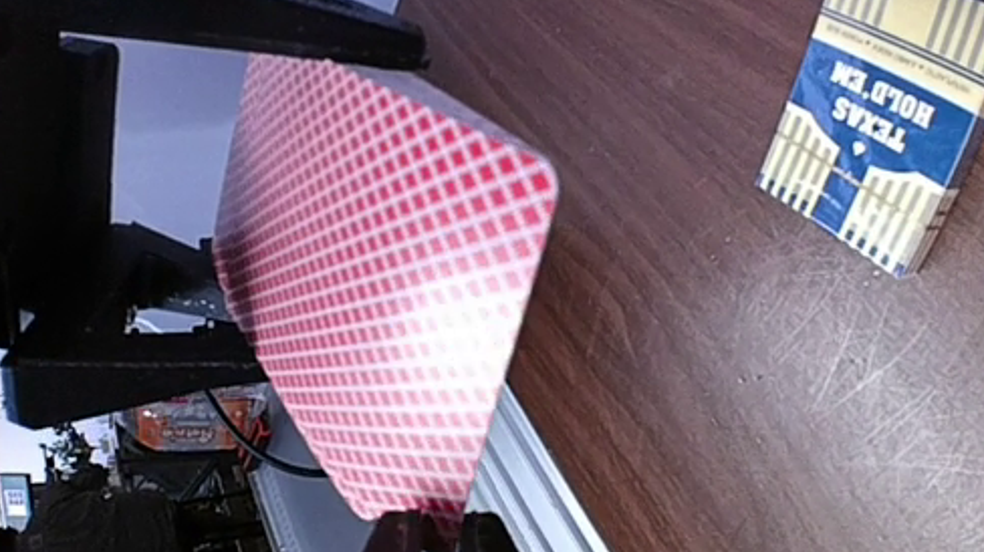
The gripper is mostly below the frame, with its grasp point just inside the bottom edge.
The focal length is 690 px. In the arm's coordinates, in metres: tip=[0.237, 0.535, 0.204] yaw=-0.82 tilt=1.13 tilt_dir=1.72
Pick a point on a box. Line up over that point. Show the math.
Box: at (894, 97)
Spot straight below the gripper: (920, 366)
Error right in the image ≈ 0.005 m, after correcting for the viewing angle (in raw pixels, the point is left of the landing spot)
Error up in the image ≈ 0.087 m
Image right, in the arm's axes = (cos(yaw), sin(yaw)) = (cos(-0.82), sin(-0.82)) = (0.682, -0.731)
Image up, in the arm's axes = (-sin(yaw), cos(yaw)) = (0.731, 0.682)
Move = error right * image right + error up * image up = 0.005 * (0.682, -0.731) + 0.087 * (0.731, 0.682) = (0.067, 0.056) m
New position = tip + move = (0.237, 0.535) + (0.067, 0.056) = (0.304, 0.591) m
Distance to move = sqrt(0.067^2 + 0.056^2) = 0.087 m
Lined up already (within 0.02 m)? 0.087 >= 0.02, so no
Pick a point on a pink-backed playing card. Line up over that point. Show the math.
Pink-backed playing card: at (384, 228)
Spot straight below the gripper: (920, 366)
Error right in the image ≈ 0.000 m
Error up in the image ≈ 0.047 m
Image right, in the arm's axes = (cos(yaw), sin(yaw)) = (cos(-0.82), sin(-0.82)) = (0.682, -0.731)
Image up, in the arm's axes = (-sin(yaw), cos(yaw)) = (0.731, 0.682)
Move = error right * image right + error up * image up = 0.000 * (0.682, -0.731) + 0.047 * (0.731, 0.682) = (0.034, 0.032) m
New position = tip + move = (0.237, 0.535) + (0.034, 0.032) = (0.271, 0.567) m
Distance to move = sqrt(0.034^2 + 0.032^2) = 0.047 m
Lined up already (within 0.02 m)? 0.047 >= 0.02, so no
